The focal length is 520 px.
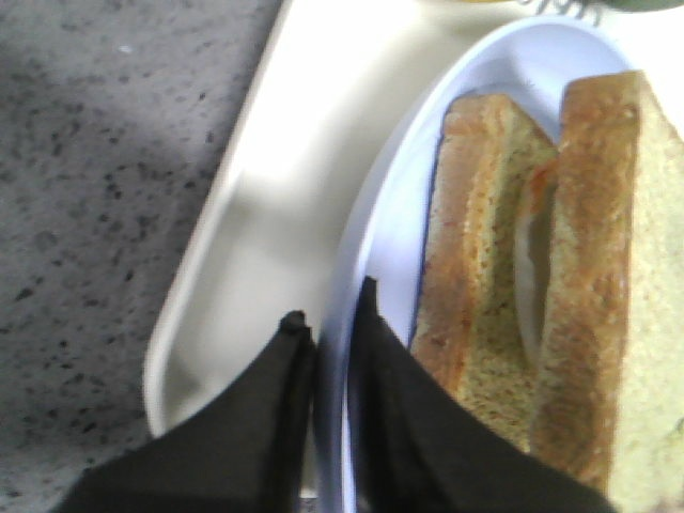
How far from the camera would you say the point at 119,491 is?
5.1 centimetres

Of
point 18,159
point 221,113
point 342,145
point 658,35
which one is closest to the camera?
point 18,159

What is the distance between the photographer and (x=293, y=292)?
160 millimetres

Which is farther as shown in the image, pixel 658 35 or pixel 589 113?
pixel 658 35

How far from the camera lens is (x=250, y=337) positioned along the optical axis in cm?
15.1

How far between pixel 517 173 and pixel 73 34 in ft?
0.399

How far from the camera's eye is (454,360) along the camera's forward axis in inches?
5.75

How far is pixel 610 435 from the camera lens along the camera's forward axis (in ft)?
0.414

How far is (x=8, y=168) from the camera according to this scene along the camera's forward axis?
11.4 cm

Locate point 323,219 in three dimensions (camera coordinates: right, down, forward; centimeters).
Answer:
(-0.6, -0.4, 16.3)

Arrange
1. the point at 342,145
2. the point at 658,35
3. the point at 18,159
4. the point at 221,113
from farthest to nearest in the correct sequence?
1. the point at 658,35
2. the point at 342,145
3. the point at 221,113
4. the point at 18,159

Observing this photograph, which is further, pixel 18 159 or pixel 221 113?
pixel 221 113

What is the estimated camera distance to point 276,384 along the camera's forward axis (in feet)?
0.270

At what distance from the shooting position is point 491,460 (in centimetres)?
6.4

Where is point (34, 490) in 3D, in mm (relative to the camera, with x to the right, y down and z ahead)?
(-72, 60, 122)

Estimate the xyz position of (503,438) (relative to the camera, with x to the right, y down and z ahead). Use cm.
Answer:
(2.2, 2.8, 7.1)

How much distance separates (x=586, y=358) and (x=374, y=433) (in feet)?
0.213

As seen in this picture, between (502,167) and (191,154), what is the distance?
87 mm

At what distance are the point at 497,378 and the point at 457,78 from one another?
0.088 m

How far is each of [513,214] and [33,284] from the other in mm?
127

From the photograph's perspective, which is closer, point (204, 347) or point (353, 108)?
point (204, 347)

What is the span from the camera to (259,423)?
0.070 metres
